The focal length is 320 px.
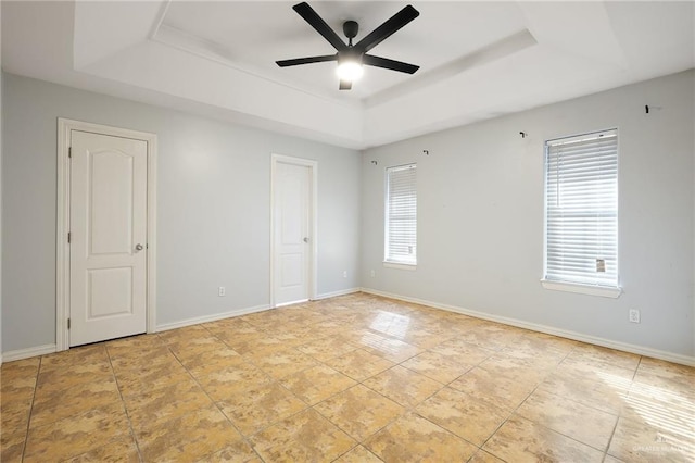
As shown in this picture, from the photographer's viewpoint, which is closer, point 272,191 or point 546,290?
point 546,290

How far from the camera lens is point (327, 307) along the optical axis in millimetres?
4852

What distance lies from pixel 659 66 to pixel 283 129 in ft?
13.3

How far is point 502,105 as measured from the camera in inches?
147

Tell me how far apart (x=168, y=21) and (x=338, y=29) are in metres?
1.55

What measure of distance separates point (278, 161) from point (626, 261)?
4339mm

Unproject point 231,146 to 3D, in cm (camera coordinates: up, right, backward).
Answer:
(114, -155, -431)

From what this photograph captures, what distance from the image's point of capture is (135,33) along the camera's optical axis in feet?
9.07

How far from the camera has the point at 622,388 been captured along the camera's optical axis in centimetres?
246

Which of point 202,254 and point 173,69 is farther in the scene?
point 202,254

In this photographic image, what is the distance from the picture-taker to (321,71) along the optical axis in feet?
12.6

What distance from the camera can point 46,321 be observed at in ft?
10.1

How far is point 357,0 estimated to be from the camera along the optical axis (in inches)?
105

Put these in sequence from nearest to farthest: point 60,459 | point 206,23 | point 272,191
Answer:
point 60,459
point 206,23
point 272,191

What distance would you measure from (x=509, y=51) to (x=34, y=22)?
13.2ft

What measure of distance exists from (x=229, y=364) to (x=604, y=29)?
4014mm

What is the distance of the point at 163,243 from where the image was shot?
377 cm

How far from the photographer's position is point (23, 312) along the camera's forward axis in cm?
298

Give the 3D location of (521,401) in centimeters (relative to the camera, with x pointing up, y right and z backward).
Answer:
(-120, 123, -227)

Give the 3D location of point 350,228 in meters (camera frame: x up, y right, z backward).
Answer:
(0.05, 0.05, -5.81)

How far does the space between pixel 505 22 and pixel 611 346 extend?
10.9ft

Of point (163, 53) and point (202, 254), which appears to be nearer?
point (163, 53)

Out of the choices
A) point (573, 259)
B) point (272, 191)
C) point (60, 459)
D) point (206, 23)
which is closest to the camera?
point (60, 459)
